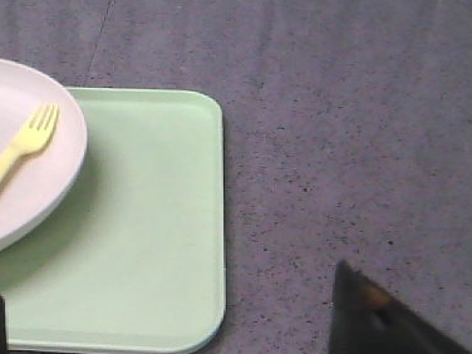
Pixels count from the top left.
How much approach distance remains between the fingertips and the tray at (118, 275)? About 236 millimeters
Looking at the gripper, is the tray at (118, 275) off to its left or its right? Left
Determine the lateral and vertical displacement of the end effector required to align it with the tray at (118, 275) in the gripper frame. Left 25 millimeters, down 133 millimeters
